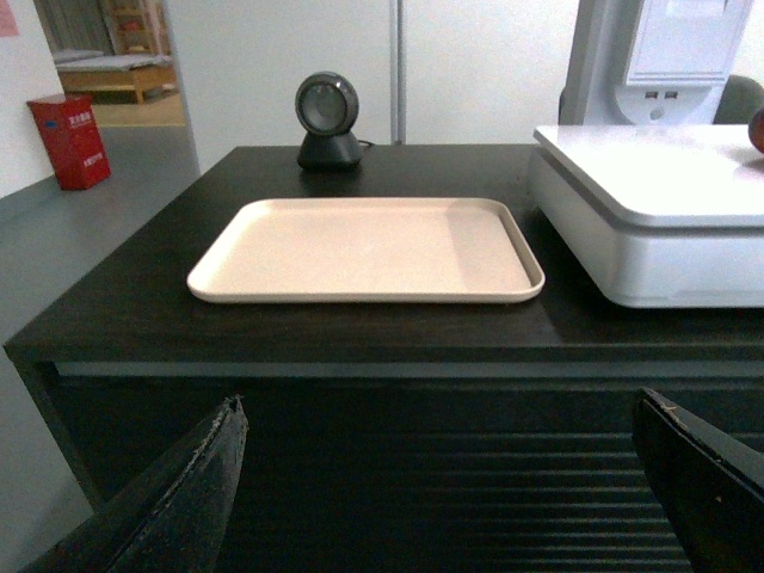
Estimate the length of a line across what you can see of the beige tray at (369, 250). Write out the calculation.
Real size ≈ 30.1 cm
Edges: (208, 250), (530, 250)
Apparent size = 530 − 208 = 322 px
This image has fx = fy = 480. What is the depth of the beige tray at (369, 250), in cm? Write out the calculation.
Depth = focal length × real size ÷ apparent size = 480 × 30.1 ÷ 322 = 44.9 cm
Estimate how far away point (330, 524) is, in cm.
41.8
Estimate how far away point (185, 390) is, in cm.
36.8
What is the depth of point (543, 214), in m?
0.551
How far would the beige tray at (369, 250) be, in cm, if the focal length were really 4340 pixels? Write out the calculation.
Depth = focal length × real size ÷ apparent size = 4340 × 30.1 ÷ 322 = 405.7 cm
